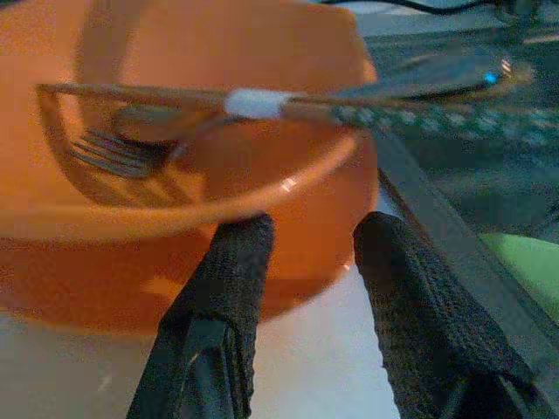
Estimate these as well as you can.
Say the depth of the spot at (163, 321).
Looks like 6.3 centimeters.
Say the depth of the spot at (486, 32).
Looks like 36.1 centimeters.
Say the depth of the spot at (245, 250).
Looks like 7.7 centimeters.
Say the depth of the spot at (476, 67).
Looks like 10.4 centimeters.
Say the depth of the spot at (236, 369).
Looks like 6.1 centimeters.
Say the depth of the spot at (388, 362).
Looks like 7.5 centimeters.
